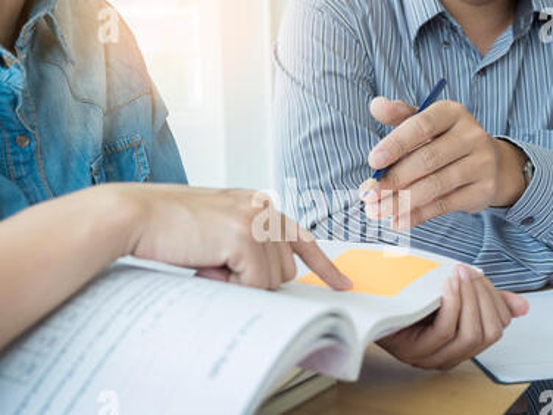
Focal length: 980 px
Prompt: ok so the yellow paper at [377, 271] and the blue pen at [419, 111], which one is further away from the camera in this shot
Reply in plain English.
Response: When the yellow paper at [377, 271] and the blue pen at [419, 111] are compared by camera distance, the farther is the blue pen.

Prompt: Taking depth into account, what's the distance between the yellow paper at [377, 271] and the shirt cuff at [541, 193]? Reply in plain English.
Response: The segment joining the yellow paper at [377, 271] and the shirt cuff at [541, 193] has a length of 28.0 centimetres.

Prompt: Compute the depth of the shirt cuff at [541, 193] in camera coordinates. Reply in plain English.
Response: Measured from the camera, the shirt cuff at [541, 193] is 93.9 centimetres away.

